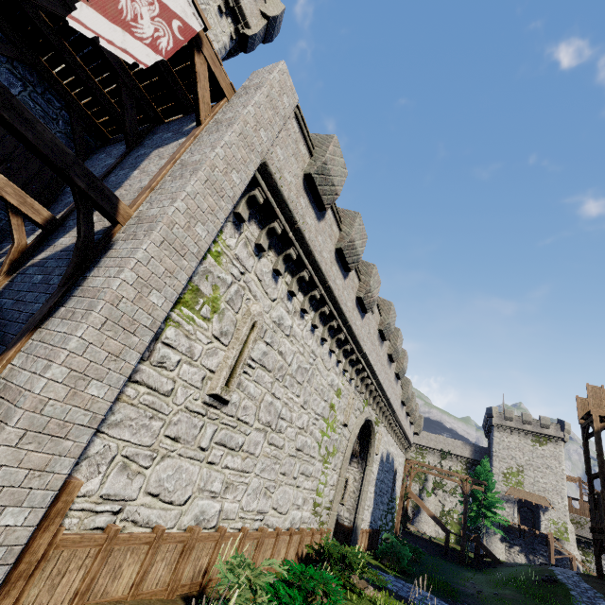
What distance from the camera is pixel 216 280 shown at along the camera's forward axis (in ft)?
21.6

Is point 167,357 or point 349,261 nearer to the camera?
point 167,357

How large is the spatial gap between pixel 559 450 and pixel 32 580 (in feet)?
221

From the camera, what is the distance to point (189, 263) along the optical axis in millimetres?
5316

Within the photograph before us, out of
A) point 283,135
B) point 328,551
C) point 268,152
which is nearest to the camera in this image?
point 268,152

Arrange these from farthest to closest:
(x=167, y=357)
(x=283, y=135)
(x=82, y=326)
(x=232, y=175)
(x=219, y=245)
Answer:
1. (x=283, y=135)
2. (x=219, y=245)
3. (x=232, y=175)
4. (x=167, y=357)
5. (x=82, y=326)

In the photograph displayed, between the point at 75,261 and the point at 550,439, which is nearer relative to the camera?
the point at 75,261

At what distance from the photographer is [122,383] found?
441 centimetres

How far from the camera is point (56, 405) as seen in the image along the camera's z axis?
371cm

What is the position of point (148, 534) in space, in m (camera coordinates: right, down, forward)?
(-2.68, 4.05, 5.28)

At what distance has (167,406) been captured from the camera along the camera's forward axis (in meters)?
5.69

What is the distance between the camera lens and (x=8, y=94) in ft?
12.9

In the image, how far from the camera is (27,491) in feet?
11.6

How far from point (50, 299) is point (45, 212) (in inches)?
121

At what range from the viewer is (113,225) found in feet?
17.5

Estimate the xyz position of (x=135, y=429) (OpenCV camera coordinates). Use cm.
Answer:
(-285, 217, 516)

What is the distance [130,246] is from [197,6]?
205 inches

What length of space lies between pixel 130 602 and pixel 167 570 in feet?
2.69

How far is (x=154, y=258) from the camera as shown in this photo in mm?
4730

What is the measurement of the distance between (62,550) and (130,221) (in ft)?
16.3

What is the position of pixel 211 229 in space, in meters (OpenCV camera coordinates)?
(-1.72, -1.38, 5.70)

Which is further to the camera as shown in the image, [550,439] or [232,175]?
[550,439]

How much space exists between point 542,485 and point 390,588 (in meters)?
52.1
